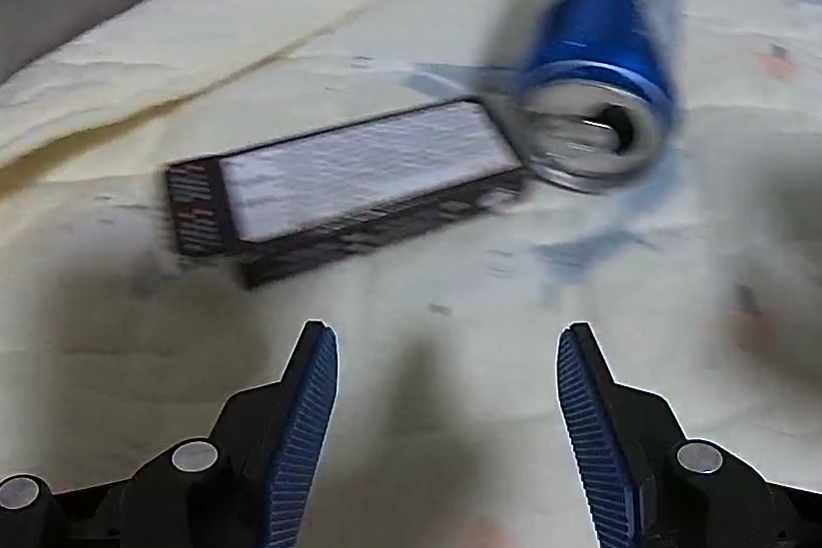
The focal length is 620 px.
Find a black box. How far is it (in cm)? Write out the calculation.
Position in the image: (301, 203)
Edges: (173, 234), (517, 155)
Span in pixels = √((517 − 173)² + (234 − 155)²) = 353 px
True span ≈ 12.1 cm
Depth = focal length × true span ÷ span in pixels = 620 × 12.1 ÷ 353 = 21.3 cm
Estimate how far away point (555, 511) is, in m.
0.160
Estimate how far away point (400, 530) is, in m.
0.153
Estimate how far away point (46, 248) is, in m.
0.194
